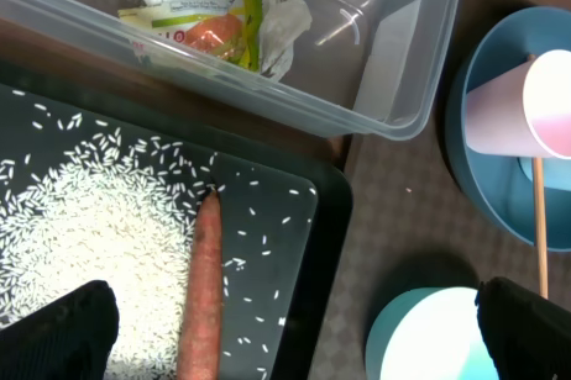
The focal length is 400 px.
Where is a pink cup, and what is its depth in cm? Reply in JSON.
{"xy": [559, 106], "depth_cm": 30.0}
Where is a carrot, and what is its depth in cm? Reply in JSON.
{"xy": [199, 342], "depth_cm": 25.0}
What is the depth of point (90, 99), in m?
0.26
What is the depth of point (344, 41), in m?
0.32
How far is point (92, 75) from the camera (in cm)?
26.4
